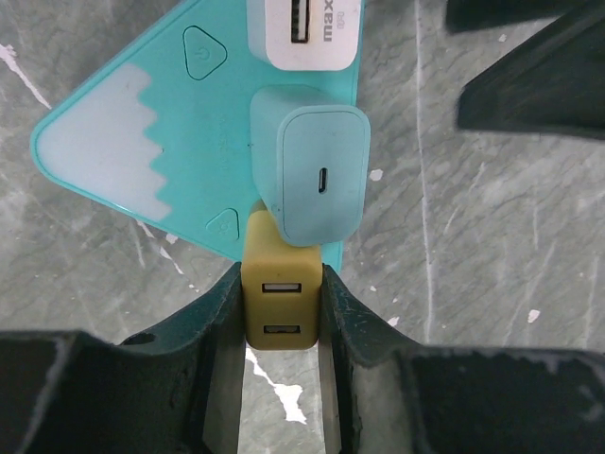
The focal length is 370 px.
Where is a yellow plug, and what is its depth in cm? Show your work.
Location: (282, 274)
Endpoints: (241, 276), (321, 276)
Size in the image = 321 − 241 = 80 px
True size ≈ 2.6 cm
Distance = focal length × true size / size in the image = 370 × 2.6 / 80 = 12.0 cm
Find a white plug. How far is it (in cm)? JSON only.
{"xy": [299, 35], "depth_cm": 9.4}
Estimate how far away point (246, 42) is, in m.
0.12
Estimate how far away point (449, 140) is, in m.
0.20
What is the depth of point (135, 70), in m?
0.12
